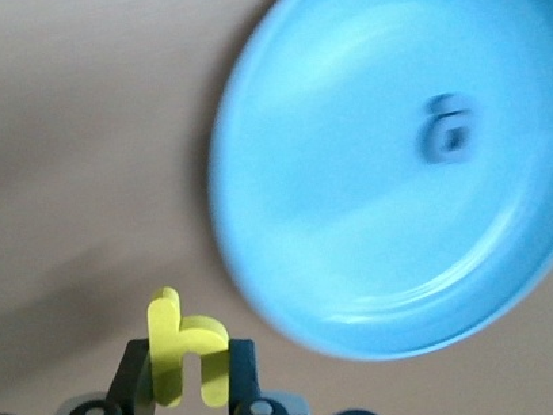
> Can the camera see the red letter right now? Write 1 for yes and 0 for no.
0
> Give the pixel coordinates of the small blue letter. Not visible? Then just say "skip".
(449, 128)
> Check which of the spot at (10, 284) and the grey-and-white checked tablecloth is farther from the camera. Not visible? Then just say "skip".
skip
